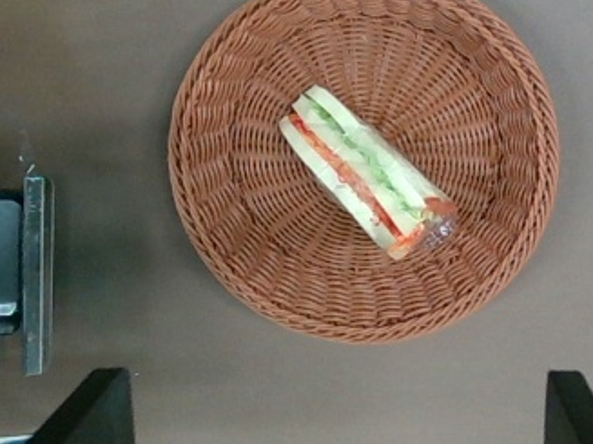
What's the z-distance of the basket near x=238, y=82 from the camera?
I'd estimate 21.8 in.
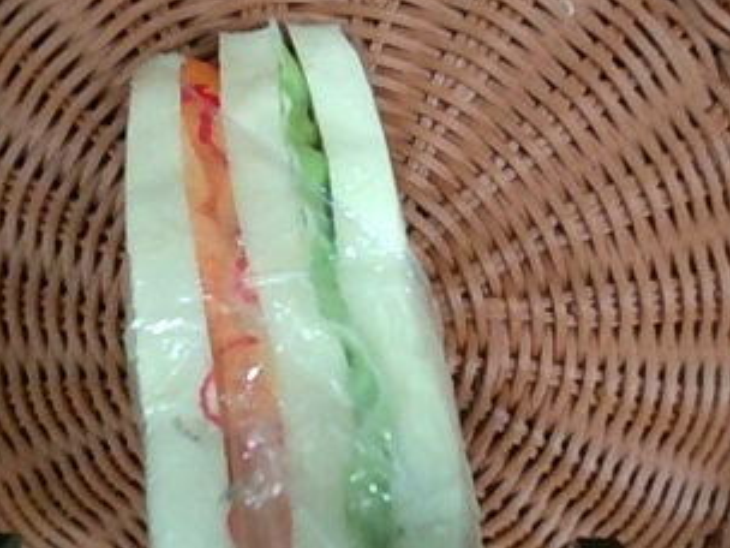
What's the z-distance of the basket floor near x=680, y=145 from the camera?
I'd estimate 8.3 in.
